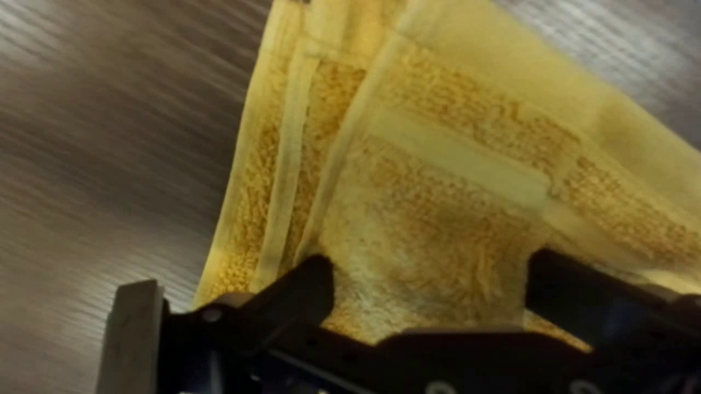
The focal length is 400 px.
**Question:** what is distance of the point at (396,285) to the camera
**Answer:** 14.3 centimeters

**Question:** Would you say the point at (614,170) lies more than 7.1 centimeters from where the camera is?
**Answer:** yes

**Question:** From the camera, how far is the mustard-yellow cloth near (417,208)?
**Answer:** 13.4 centimeters

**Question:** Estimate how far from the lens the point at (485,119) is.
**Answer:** 12.4 centimeters

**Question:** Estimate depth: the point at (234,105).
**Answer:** 12.8 centimeters

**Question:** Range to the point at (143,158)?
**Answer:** 13.3 centimeters

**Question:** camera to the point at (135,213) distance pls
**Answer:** 13.9 centimeters

